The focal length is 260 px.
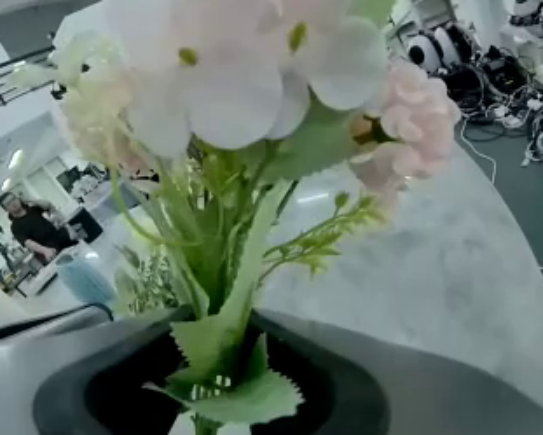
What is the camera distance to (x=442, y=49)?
1.88 metres

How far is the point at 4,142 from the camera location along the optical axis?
9.812ft

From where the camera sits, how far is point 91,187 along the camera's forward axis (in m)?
1.53

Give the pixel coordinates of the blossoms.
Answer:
[245, 60]

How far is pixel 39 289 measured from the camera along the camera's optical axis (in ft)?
2.08

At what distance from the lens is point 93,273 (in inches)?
14.15

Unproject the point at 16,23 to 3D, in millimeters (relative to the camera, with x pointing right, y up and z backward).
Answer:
(-5037, 3871, -2890)

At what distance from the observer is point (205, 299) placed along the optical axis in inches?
4.56

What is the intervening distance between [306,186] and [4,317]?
0.61m

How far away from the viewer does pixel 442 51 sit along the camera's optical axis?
1.90 m

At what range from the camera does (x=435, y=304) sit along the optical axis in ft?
0.63

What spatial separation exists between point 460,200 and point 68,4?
310.54 inches

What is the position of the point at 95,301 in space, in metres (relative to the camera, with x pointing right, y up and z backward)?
(-0.271, -0.143, -0.356)
